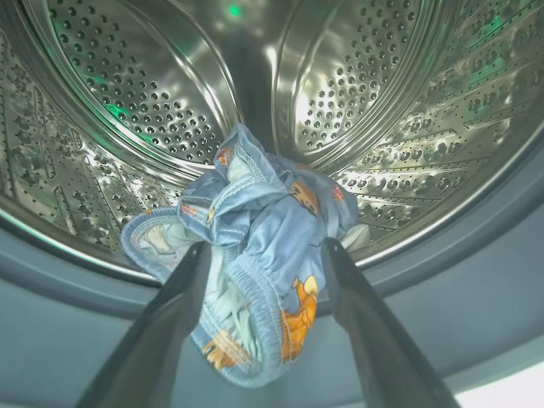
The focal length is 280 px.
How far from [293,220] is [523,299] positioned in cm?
11.1

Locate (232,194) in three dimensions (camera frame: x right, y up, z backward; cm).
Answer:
(-2.2, 0.6, -16.2)

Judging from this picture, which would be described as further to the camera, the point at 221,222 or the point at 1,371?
the point at 221,222

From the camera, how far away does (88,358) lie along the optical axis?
124mm

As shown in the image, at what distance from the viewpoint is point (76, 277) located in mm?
151

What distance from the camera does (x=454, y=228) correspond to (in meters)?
0.15

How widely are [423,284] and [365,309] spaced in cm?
10.1

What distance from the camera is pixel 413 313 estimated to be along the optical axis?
14.6 cm

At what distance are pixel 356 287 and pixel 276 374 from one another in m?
0.08

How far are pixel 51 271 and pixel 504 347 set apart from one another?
0.22 meters

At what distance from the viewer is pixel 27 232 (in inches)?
5.82

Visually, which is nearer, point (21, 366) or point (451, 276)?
point (21, 366)

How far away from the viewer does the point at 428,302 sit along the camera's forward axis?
144 mm

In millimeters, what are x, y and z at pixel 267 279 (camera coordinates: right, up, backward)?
(-2, -38, -141)

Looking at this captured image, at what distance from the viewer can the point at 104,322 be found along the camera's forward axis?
0.14 metres

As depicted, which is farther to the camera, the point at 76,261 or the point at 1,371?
the point at 76,261

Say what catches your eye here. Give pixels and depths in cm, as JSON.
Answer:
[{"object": "soft blue clothes", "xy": [268, 210], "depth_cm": 16.4}]

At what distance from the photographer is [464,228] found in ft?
0.49
